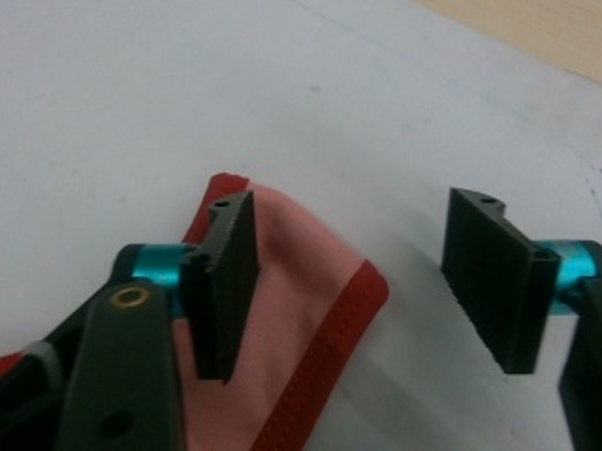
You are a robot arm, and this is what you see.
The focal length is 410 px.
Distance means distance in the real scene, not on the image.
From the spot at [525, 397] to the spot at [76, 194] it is 0.133 meters.
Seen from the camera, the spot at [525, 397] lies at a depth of 0.095 meters.
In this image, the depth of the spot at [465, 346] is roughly 0.100 meters.
